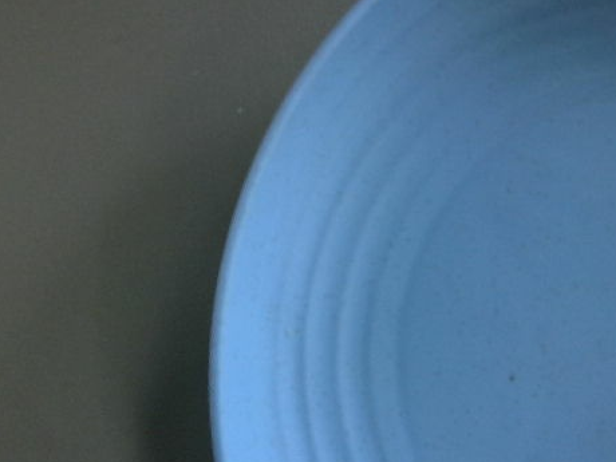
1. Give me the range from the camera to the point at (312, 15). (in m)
~0.163 metres
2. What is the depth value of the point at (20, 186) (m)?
~0.151 metres
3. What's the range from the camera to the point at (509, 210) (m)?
~0.161 metres
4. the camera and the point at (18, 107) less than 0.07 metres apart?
No
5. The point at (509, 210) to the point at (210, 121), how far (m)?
~0.079 metres
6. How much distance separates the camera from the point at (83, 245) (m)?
~0.152 metres
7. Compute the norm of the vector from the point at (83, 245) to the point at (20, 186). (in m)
~0.021 metres
